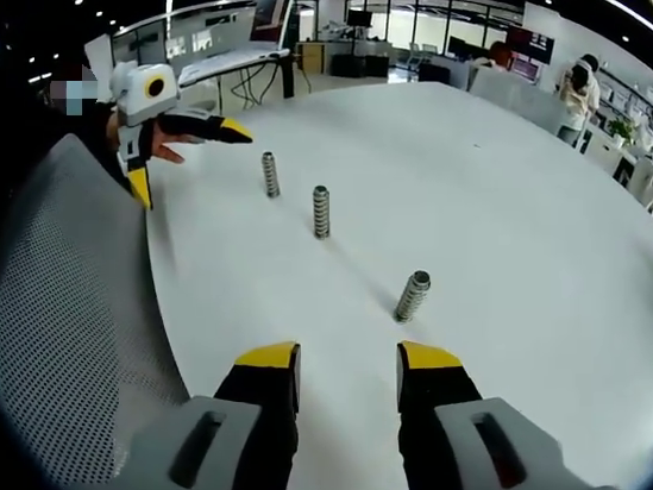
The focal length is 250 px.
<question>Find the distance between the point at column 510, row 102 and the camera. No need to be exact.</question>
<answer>Around 30 in.</answer>
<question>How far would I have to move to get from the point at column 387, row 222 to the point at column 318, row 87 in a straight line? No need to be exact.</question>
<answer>Around 156 in.</answer>
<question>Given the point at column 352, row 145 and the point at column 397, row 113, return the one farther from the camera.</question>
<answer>The point at column 397, row 113.</answer>
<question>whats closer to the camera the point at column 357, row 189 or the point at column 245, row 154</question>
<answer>The point at column 357, row 189.</answer>
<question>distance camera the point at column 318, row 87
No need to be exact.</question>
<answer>Around 133 in.</answer>
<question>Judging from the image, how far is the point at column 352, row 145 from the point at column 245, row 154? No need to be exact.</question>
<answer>Around 7 in.</answer>
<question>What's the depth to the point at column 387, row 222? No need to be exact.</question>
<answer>Around 11 in.</answer>
